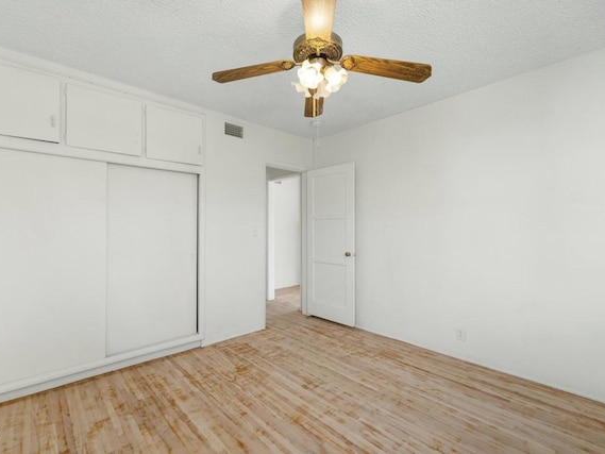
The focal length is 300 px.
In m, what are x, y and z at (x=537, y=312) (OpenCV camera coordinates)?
(1.98, 0.72, 2.61)

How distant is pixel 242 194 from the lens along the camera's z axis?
3705 mm

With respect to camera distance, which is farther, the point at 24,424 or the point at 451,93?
the point at 451,93

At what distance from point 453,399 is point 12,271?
353 centimetres

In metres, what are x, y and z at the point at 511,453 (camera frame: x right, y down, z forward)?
(1.22, 1.33, 1.80)

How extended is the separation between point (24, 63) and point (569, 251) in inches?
178

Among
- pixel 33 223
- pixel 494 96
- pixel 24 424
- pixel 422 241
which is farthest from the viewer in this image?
pixel 422 241

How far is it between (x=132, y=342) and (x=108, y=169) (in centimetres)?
169

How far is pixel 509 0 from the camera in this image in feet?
5.98

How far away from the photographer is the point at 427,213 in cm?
331

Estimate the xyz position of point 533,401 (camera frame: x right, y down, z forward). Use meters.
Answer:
(1.74, 1.32, 2.33)

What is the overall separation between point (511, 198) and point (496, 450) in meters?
1.97

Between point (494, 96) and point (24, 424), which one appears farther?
point (494, 96)

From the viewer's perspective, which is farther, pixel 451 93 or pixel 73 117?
pixel 451 93

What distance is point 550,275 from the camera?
255 centimetres

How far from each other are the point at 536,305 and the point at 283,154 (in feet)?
10.5

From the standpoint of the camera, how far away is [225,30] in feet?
6.62

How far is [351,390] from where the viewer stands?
244cm

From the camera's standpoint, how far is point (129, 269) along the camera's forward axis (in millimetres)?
2859

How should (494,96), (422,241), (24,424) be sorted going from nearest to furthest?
(24,424) → (494,96) → (422,241)

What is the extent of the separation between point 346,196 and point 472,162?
150cm

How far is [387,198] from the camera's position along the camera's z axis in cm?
368

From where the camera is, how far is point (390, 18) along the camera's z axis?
1.93 m
